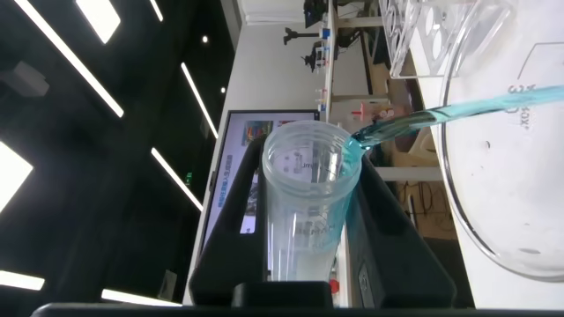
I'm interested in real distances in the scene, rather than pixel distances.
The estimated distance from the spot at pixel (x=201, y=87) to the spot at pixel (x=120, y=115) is 2.22 metres.
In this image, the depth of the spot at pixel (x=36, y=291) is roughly 3.20 metres.
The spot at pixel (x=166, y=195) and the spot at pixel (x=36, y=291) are 2.26 metres apart.
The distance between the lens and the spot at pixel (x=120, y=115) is 4.17 metres.
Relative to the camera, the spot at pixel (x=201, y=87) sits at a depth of 6.08 metres.
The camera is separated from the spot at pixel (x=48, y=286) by 3.32 metres.
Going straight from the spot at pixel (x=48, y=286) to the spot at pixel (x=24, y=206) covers 1.02 metres.
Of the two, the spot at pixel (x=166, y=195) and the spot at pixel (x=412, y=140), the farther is the spot at pixel (x=166, y=195).
